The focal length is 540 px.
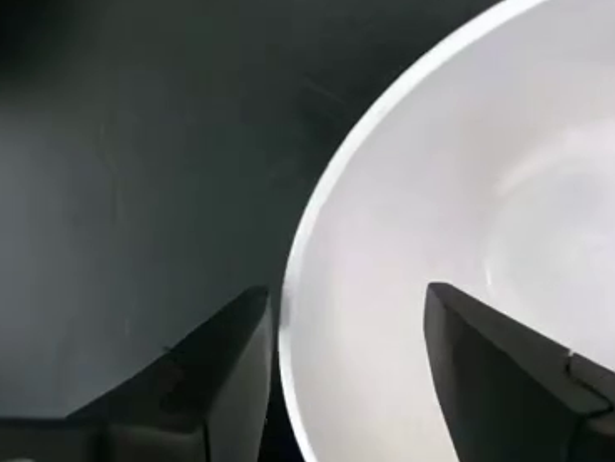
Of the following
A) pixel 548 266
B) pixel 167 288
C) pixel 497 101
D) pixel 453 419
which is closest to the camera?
pixel 453 419

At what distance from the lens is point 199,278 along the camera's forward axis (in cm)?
21.1

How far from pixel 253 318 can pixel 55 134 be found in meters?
0.157

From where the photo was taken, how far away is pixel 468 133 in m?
0.135

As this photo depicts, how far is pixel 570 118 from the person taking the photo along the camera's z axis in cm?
14.1

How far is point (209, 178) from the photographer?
7.64 inches

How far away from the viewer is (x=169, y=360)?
0.070 meters

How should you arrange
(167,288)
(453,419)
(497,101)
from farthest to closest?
(167,288), (497,101), (453,419)

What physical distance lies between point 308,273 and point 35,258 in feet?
0.517

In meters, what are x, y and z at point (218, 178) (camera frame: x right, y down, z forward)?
(-0.032, -0.019, 0.193)

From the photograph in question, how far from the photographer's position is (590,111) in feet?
0.458

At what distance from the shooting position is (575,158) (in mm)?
150

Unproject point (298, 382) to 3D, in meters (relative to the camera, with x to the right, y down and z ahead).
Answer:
(-0.002, 0.036, 0.129)

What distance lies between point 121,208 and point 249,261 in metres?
0.056

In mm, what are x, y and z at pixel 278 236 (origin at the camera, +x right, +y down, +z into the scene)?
(-11, 2, 196)

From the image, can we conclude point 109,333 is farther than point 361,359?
Yes

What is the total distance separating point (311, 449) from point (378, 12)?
12.3 cm

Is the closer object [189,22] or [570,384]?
[570,384]

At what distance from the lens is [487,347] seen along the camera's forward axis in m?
0.078

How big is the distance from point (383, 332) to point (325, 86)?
0.261ft

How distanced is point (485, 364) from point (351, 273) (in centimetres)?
5.9

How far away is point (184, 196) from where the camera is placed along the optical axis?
0.654ft

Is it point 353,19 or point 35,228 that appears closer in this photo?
point 353,19
